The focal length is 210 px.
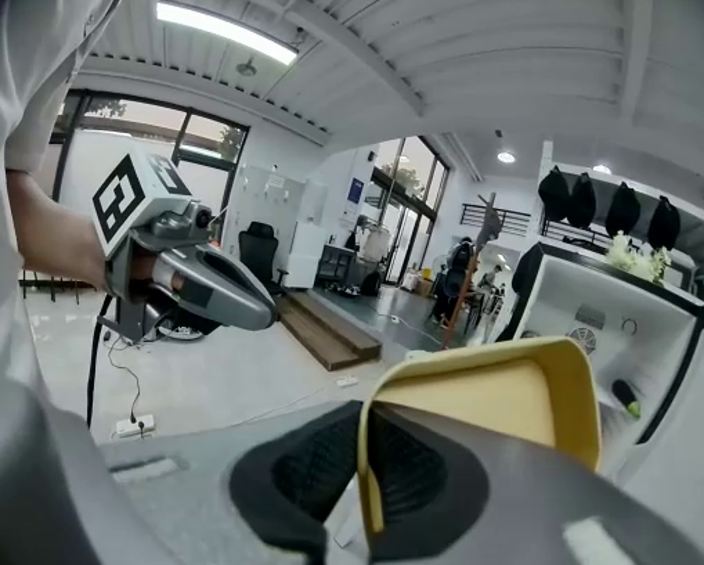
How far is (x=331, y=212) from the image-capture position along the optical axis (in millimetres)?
3829

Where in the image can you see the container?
(505, 402)

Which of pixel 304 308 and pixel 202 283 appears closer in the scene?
pixel 202 283

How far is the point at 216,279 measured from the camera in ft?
0.520

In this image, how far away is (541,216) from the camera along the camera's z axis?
79.6 centimetres

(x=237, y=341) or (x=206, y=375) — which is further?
(x=237, y=341)

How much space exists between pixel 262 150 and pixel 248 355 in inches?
117.93

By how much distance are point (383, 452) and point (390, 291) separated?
4898 mm

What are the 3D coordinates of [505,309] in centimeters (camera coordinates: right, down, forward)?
(78.2, 13.0, 90.6)

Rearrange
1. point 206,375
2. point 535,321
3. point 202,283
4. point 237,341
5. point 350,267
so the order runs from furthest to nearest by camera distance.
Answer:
point 350,267
point 237,341
point 206,375
point 535,321
point 202,283

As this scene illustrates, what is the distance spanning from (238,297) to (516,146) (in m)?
6.375

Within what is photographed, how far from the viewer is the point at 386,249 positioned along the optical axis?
5057 mm

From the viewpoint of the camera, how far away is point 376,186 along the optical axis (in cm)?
466.0

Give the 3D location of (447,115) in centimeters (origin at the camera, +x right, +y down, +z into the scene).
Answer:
(97.8, -179.9, 179.0)

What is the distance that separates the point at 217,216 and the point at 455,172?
651.7 centimetres

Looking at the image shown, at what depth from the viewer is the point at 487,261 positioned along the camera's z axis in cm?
522.1

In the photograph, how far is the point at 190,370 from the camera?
52.21 inches

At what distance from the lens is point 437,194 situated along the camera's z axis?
5.897 m
